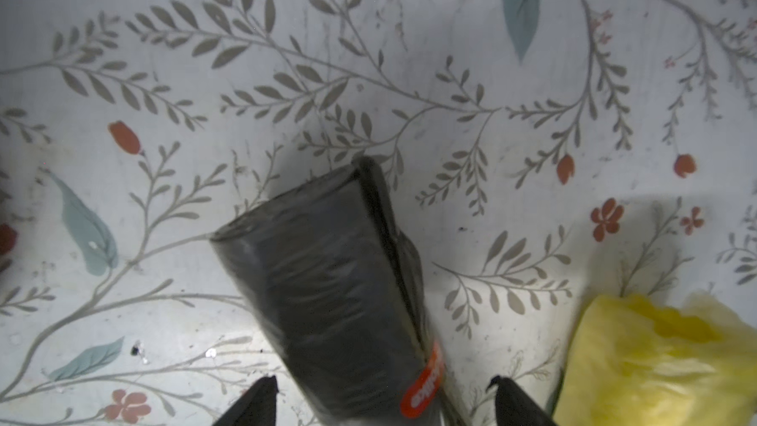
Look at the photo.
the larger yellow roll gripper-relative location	3.7 inches to the right / 0.2 inches up / 0.1 inches forward
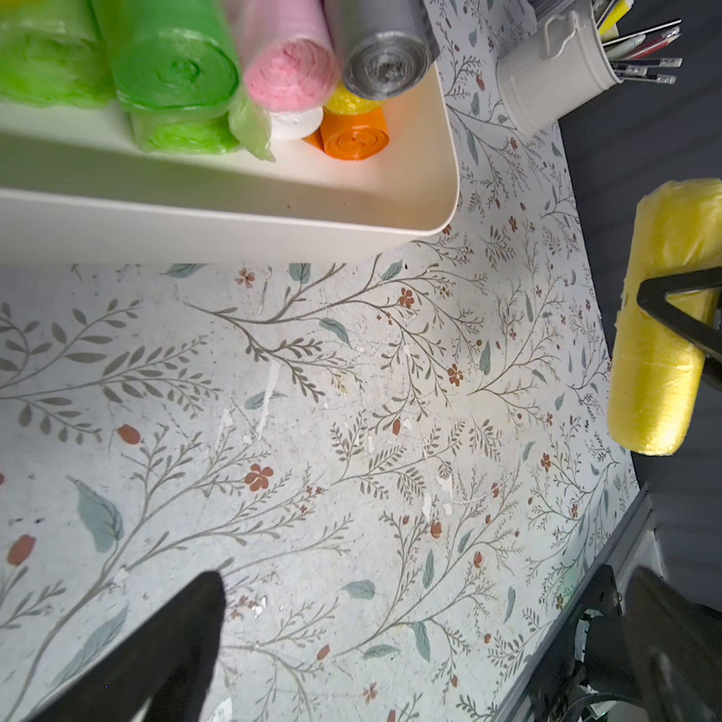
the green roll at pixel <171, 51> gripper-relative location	3.4 inches to the left / 4.5 inches up / 4.2 inches forward
